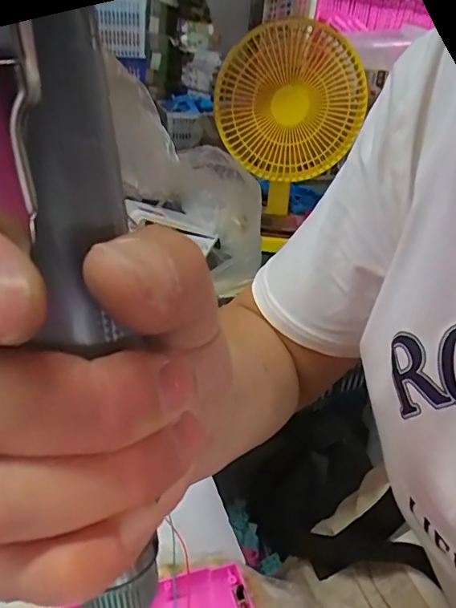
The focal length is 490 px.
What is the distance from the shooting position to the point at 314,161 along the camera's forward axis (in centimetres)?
74.1

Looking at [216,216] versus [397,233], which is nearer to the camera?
[397,233]

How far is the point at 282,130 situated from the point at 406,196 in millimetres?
509

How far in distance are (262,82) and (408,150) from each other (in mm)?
485

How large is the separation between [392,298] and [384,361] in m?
0.035

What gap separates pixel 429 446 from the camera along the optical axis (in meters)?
0.233

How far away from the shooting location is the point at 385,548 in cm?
36.9

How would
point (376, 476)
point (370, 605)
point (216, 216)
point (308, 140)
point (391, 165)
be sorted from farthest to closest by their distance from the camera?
point (216, 216), point (308, 140), point (376, 476), point (370, 605), point (391, 165)

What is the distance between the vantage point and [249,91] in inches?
27.68

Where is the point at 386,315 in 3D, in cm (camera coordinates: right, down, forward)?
(8.6, 0.6, 26.4)

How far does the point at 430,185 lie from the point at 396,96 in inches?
2.23

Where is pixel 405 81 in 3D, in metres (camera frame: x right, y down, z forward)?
(0.093, -0.117, 0.255)

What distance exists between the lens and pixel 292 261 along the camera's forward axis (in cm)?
32.7

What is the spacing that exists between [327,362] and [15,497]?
0.919 ft

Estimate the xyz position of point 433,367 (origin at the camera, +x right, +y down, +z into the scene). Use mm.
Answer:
(99, 31, 235)

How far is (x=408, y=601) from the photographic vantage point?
1.096 ft

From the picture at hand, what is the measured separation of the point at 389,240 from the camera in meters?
0.272

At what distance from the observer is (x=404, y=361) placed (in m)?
0.244

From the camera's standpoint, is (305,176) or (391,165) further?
(305,176)

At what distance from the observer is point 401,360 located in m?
0.246

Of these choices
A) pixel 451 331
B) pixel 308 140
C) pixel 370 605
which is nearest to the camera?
pixel 451 331

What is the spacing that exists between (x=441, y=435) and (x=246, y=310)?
16.1 cm
